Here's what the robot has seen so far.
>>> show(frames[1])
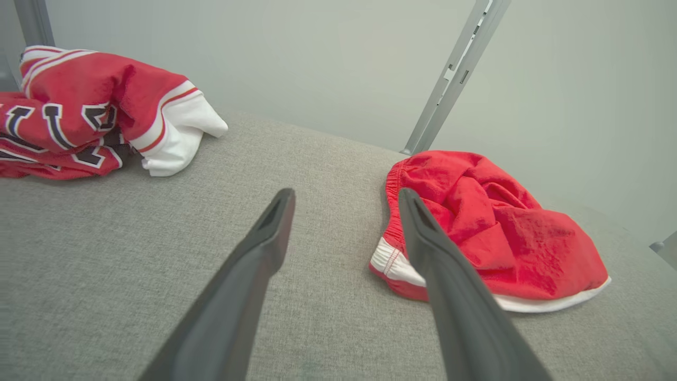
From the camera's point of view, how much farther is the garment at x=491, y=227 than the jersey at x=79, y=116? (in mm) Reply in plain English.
Looks like 50mm.

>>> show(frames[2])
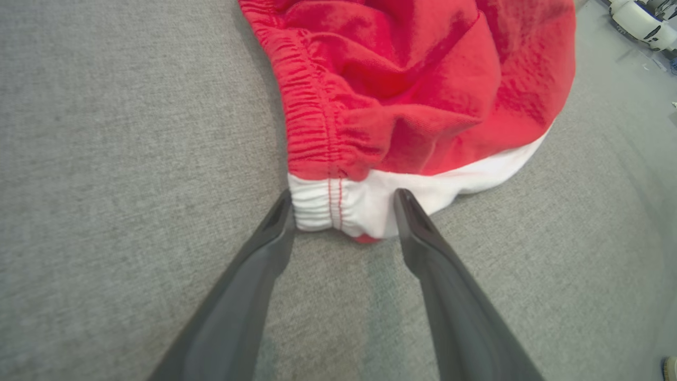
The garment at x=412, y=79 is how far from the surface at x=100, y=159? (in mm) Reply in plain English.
About 133mm apart.

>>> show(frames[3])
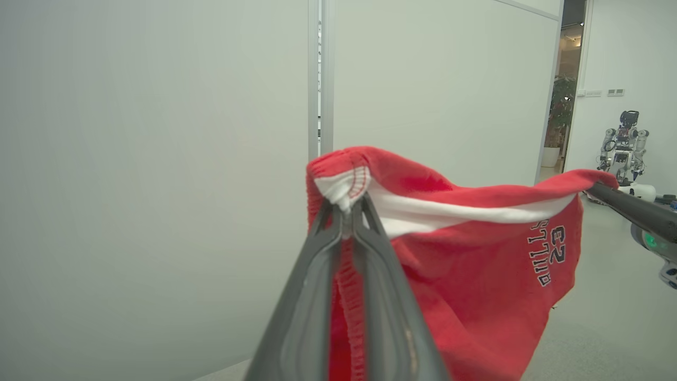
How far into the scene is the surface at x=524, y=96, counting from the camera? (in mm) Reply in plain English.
Close to 1277mm.

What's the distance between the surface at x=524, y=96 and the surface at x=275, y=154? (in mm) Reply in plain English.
Just about 1307mm.

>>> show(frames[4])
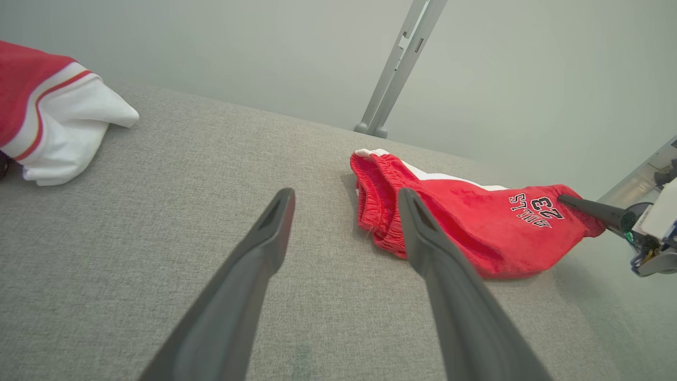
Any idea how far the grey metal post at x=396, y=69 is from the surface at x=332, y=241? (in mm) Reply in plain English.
It comes to 599mm.

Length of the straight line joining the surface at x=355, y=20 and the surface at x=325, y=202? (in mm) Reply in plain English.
~509mm

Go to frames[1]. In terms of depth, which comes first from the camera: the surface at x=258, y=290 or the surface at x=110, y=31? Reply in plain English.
Going with the surface at x=258, y=290.

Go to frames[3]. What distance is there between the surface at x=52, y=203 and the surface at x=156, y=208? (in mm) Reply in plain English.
Roughly 181mm in a straight line.

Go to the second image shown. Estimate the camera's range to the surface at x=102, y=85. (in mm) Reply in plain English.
107mm.

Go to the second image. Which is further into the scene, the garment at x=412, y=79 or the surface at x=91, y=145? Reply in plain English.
The garment at x=412, y=79, by depth.

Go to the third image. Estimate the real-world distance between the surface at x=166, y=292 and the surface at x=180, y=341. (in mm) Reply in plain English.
approx 148mm

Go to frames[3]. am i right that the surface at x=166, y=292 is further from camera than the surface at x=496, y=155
no

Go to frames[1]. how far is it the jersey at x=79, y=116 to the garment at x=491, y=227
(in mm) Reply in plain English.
Estimated: 339mm.

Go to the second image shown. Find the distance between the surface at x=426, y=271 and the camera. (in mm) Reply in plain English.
77mm.

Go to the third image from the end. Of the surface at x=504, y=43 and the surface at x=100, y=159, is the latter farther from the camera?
no

